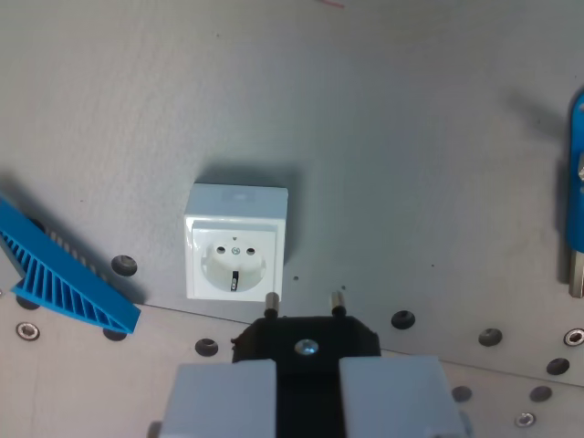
Relative to the camera, the lighter plate located at (82, 374) sits at a depth of 41.3 cm.
The range from the camera to the black plug located at (306, 345) is 11.4 cm.
The camera is separated from the white socket located at (235, 245) by 31.2 cm.
Point (192, 389) is at a depth of 10.2 cm.
